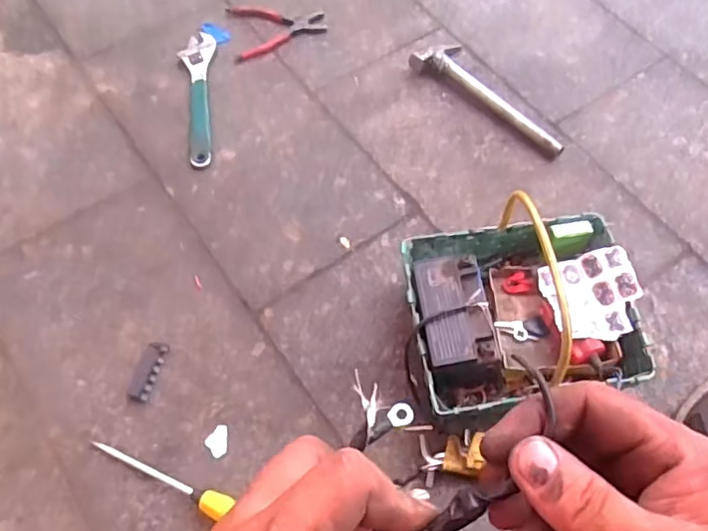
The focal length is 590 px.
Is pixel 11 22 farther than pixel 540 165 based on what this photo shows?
Yes

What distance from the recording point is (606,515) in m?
0.202

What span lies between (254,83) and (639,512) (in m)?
1.000

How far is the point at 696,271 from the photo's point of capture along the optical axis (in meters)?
0.879

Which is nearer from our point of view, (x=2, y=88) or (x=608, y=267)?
(x=608, y=267)

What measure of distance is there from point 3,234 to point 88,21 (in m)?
0.493

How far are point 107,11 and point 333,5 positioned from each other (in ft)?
1.449

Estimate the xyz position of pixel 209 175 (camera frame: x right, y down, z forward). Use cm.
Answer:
(-23.4, -14.5, 96.9)

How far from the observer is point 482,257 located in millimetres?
844

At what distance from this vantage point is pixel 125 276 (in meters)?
0.878

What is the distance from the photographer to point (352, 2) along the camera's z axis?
117.8 cm

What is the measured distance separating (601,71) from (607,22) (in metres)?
0.150

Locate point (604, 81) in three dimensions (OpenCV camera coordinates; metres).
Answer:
(0.464, -0.340, 1.071)

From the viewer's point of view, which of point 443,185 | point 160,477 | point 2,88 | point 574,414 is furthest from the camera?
point 2,88

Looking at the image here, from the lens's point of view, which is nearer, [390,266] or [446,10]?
[390,266]

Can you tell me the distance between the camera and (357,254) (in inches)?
35.15

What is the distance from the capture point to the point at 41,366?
2.668 ft

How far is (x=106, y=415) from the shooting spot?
0.779 meters

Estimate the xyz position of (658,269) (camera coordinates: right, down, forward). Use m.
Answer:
(0.468, 0.006, 0.883)

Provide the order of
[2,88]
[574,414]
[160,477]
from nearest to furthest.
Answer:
[574,414] → [160,477] → [2,88]

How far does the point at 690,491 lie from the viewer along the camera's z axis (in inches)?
8.24

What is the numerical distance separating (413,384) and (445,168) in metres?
0.390

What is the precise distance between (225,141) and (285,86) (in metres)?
0.163
